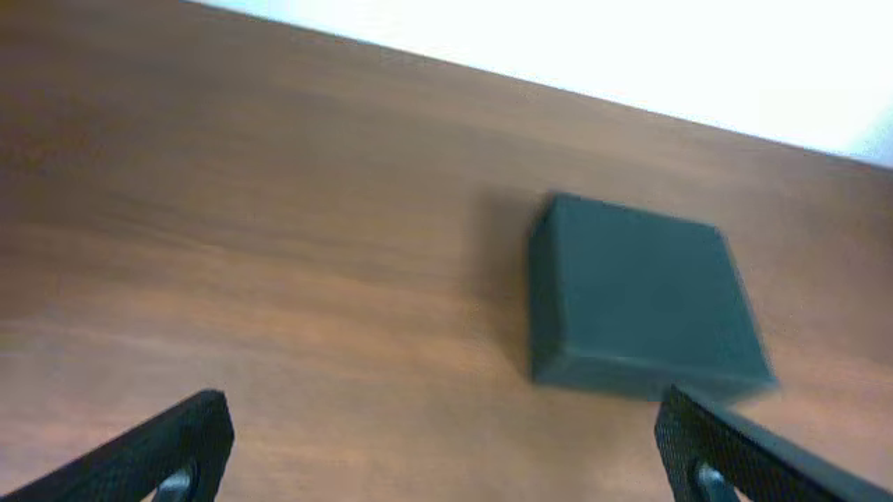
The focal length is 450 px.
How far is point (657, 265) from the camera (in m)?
0.445
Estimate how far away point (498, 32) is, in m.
0.684
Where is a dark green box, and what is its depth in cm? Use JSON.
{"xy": [643, 326], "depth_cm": 39.8}
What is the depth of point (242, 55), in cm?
61.5
